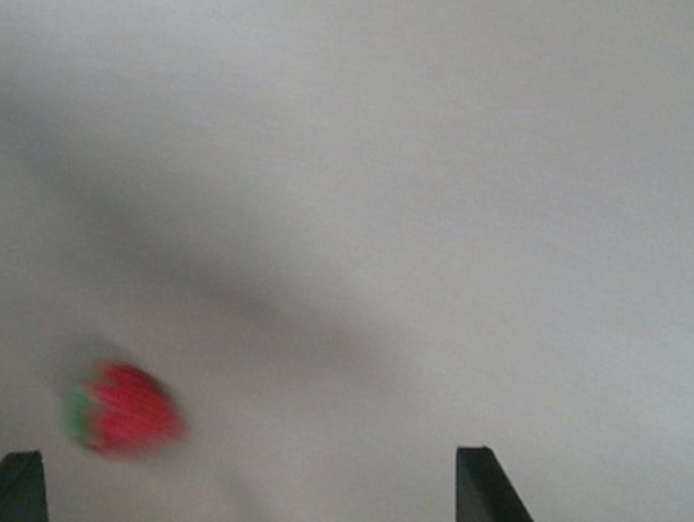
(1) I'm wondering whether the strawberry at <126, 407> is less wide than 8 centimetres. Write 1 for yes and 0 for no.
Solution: 1
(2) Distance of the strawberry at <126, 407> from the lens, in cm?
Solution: The camera is 23.6 centimetres from the strawberry at <126, 407>.
